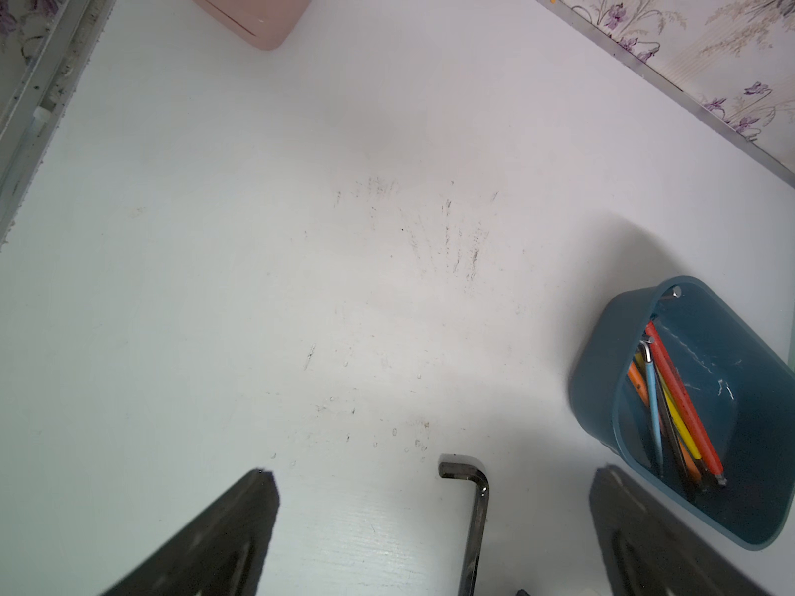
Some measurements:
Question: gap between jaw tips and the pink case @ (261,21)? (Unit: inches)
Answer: The fingertips are 11.4 in from the pink case @ (261,21).

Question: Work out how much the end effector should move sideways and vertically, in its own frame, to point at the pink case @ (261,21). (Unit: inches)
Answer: To line the gripper up with the pink case @ (261,21) in its own frame, it should move 4.7 in to the left and 5.6 in up.

